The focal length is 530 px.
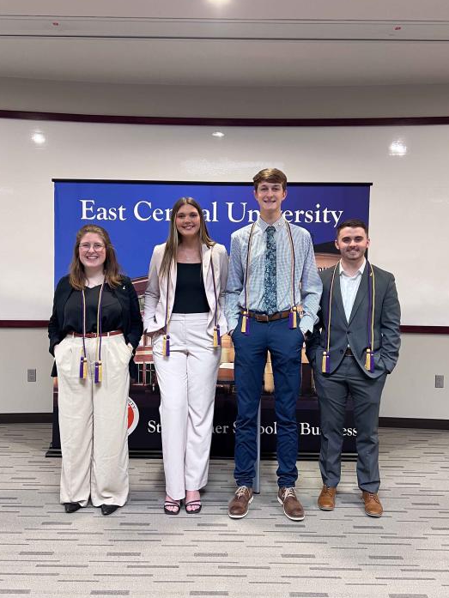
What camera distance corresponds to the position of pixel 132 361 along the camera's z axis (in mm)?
3170

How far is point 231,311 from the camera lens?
10.2 ft

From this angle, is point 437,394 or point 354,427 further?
point 437,394

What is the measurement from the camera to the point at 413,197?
190 inches

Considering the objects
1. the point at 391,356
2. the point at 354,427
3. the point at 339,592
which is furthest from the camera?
the point at 354,427

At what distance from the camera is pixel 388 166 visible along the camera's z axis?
15.8 feet

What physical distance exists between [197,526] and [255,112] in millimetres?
3516

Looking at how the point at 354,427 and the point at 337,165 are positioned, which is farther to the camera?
the point at 337,165

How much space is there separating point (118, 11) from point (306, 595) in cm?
352

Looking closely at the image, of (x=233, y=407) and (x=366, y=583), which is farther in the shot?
(x=233, y=407)

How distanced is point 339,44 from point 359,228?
67.3 inches

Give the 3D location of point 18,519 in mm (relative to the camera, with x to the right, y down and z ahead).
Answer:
(-1155, 1236, 3005)

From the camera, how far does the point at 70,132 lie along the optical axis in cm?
475

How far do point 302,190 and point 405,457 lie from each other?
226 centimetres

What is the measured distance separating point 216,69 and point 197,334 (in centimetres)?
247

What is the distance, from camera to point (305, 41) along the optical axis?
151 inches

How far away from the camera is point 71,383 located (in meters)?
3.04

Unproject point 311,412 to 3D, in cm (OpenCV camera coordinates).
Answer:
(66, 86, 404)

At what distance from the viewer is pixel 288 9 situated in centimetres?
340

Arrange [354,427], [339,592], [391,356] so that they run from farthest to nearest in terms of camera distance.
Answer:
[354,427] > [391,356] > [339,592]

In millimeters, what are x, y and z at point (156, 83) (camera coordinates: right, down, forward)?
(-609, -1934, 4752)

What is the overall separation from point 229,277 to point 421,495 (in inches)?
73.5

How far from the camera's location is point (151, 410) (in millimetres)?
4040
